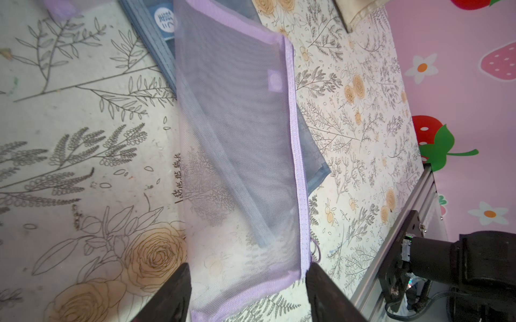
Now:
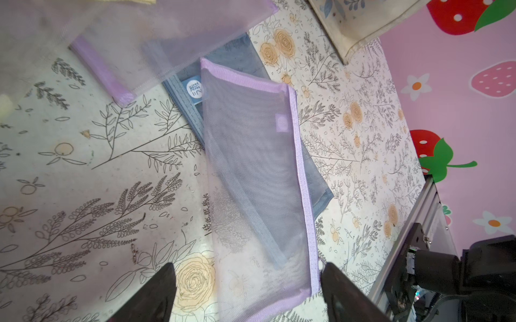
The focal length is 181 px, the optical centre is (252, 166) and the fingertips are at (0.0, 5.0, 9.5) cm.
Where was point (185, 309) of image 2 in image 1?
[146, 289]
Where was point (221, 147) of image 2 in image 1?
[199, 100]
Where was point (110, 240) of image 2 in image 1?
[41, 197]
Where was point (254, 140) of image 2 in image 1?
[242, 97]
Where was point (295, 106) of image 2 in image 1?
[292, 63]
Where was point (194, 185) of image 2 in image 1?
[163, 141]
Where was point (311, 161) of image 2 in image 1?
[307, 132]
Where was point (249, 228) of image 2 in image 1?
[231, 200]
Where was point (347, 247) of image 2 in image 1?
[342, 229]
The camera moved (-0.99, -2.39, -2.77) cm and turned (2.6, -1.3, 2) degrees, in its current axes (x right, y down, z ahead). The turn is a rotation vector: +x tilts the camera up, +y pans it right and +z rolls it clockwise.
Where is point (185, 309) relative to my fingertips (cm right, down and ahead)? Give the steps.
In image 1: (146, 289)
Lens distortion: small
Without the rotation = (146, 289) rotated by (-2.6, 1.3, -2) degrees = (153, 303)
Shift in x = 153 - 185 = -32 px
Pixels from centre = 153 - 252 = -99 px
Depth = (focal length * move right - pixels from centre * move ahead) / shift = (181 * (-0.99) - (-99) * (-2.77)) / (-32) = (-179.19 - 274.23) / (-32) = -453.42 / (-32) = 14.2 cm
Right of the camera: about -5.3 cm
Down from the camera: about 10.5 cm
From the fingertips = (right, down, depth) - fingertips = (-5.3, 10.5, 14.2) - (0.0, 5.0, 9.5) = (-5.3, 5.5, 4.7) cm
If I closed now, would that point be between the fingertips? no
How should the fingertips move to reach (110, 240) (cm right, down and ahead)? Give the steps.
In image 1: (41, 197)
Lens distortion: small
Without the rotation = (41, 197) rotated by (-2.6, 1.3, -2) degrees = (50, 212)
Shift in x = 50 - 110 = -60 px
Pixels from centre = 50 - 252 = -202 px
Depth = (focal length * move right - pixels from centre * move ahead) / shift = (181 * (-0.99) - (-202) * (-2.77)) / (-60) = (-179.19 - 559.54) / (-60) = -738.73 / (-60) = 12.3 cm
Right of the camera: about -9.6 cm
Down from the camera: about 4.7 cm
From the fingertips = (right, down, depth) - fingertips = (-9.6, 4.7, 12.3) - (0.0, 5.0, 9.5) = (-9.6, -0.3, 2.8) cm
If I closed now, would that point be between the fingertips? no
